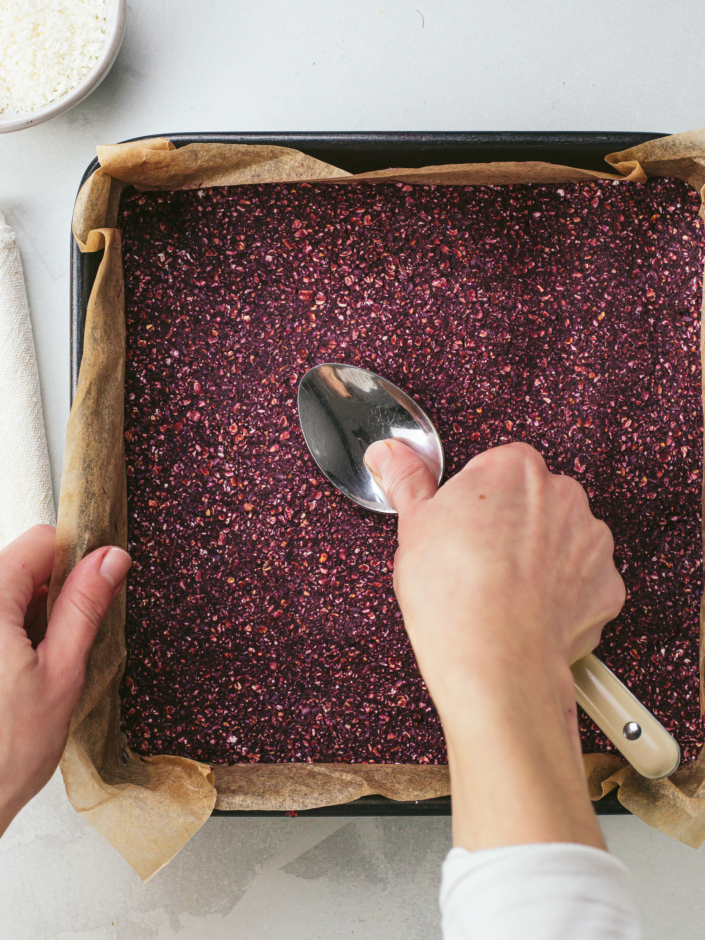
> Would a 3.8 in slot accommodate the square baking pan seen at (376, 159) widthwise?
No.
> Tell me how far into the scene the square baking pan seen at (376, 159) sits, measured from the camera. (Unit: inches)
12.4 in.
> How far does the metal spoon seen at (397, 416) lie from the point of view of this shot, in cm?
31.5 cm.
